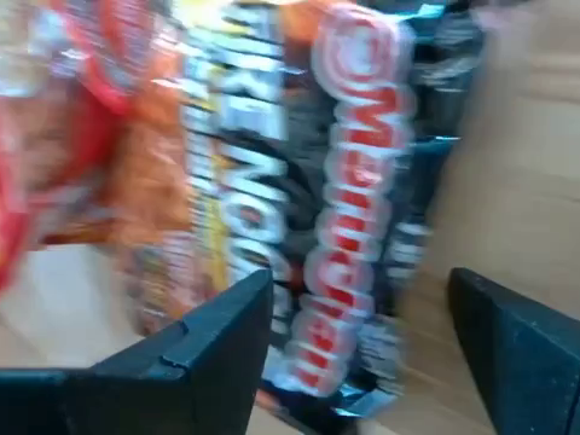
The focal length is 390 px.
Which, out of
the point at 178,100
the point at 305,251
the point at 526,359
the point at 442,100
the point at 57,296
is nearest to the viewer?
the point at 526,359

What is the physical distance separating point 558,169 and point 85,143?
0.167 metres

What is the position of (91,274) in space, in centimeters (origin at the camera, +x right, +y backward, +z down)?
(-11.6, -24.1, 3.4)

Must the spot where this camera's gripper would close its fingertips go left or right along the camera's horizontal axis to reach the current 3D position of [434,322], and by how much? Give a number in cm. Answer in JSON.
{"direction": "right", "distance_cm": 2.2}

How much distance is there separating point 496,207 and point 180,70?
104 millimetres

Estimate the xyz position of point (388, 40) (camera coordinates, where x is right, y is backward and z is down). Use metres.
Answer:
(0.022, -0.087, -0.040)

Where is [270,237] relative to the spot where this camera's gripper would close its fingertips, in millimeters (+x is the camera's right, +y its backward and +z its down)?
(-26, -8, -13)

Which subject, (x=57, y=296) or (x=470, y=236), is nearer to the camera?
(x=470, y=236)

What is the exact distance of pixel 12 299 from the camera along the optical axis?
1.040 ft

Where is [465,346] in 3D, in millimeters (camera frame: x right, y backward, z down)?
(42, -90, 31)

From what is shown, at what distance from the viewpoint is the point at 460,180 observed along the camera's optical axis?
0.345 ft

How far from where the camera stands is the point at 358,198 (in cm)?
9.9

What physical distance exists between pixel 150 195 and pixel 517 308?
5.12 inches

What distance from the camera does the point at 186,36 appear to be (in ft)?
0.409

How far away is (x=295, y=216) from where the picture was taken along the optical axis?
0.359 feet

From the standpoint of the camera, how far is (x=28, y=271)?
0.979 ft

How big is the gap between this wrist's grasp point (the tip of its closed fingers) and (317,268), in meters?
0.013

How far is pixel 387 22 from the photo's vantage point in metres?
0.086

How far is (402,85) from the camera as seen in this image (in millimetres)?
88

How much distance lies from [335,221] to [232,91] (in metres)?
0.049

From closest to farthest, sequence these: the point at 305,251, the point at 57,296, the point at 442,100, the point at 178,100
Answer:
1. the point at 442,100
2. the point at 305,251
3. the point at 178,100
4. the point at 57,296

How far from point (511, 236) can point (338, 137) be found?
52 millimetres

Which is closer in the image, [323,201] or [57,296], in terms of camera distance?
[323,201]

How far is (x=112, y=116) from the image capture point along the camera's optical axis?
0.538 ft

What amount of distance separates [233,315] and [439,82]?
0.225 ft

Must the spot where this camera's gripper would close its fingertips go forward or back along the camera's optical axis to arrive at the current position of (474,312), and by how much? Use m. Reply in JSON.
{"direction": "back", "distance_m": 0.023}

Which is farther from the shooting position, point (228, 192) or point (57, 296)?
point (57, 296)
